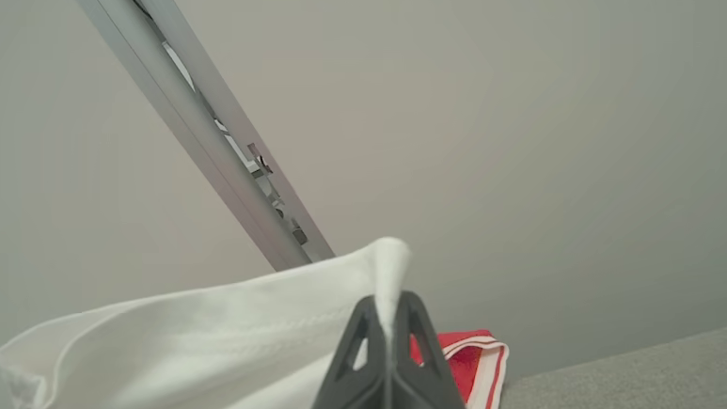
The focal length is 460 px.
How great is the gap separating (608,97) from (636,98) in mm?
22

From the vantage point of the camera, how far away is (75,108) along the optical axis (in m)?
0.433

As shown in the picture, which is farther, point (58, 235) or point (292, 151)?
point (58, 235)

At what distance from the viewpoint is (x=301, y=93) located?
0.401 metres

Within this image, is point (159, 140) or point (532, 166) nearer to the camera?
point (532, 166)

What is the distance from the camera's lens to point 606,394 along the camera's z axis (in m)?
0.223

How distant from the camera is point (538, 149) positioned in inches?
15.37

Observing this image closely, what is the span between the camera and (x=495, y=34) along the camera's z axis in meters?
0.360

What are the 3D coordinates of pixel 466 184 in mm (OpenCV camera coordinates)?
(91, -17, 412)

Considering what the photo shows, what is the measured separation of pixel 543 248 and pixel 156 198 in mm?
374

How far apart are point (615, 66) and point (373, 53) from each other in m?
0.184

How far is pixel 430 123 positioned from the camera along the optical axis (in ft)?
1.288

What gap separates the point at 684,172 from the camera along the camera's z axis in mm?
384

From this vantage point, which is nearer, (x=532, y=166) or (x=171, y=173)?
(x=532, y=166)

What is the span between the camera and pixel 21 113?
441 mm

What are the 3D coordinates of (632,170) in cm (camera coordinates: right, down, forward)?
(22.7, -2.9, 38.9)

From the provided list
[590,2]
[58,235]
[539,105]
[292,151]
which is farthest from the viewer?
[58,235]

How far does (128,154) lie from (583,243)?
0.430 m

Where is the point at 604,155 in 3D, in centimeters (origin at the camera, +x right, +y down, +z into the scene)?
(20.0, -4.1, 38.6)

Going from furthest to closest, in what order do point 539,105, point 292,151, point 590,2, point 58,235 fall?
point 58,235
point 292,151
point 539,105
point 590,2

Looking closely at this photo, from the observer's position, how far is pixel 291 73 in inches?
15.54

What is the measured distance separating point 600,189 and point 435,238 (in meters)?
0.150

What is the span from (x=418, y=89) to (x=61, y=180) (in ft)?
1.162
